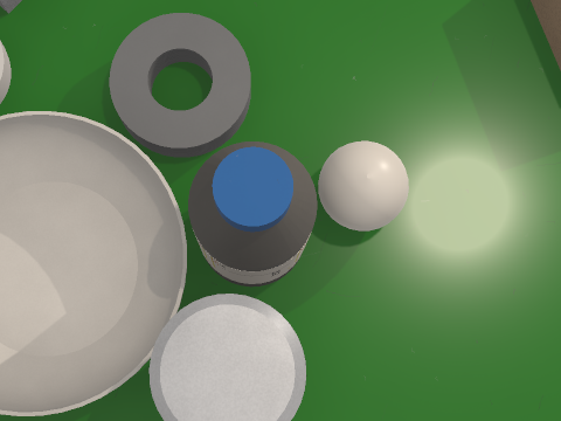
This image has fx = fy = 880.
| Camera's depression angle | 79 degrees |
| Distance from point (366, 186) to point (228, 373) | 13.7 centimeters |
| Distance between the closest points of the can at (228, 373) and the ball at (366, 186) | 5.9 centimeters |
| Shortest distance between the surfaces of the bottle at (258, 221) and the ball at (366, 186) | 0.9 centimeters |
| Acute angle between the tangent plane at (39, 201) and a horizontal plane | 0 degrees |
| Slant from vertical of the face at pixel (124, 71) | 90 degrees |
